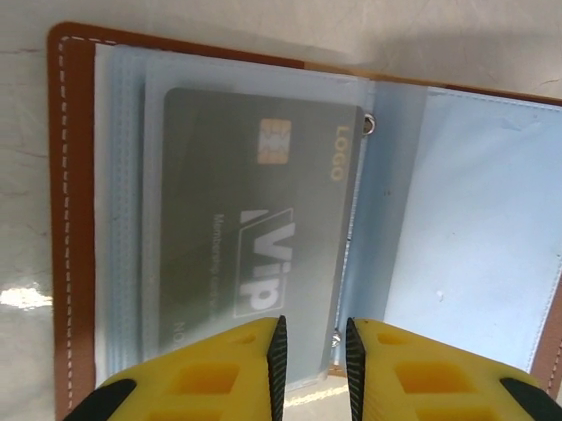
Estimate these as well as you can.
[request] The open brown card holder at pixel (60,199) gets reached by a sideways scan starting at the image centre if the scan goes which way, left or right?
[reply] left
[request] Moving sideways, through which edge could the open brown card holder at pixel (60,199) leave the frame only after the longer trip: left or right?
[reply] right
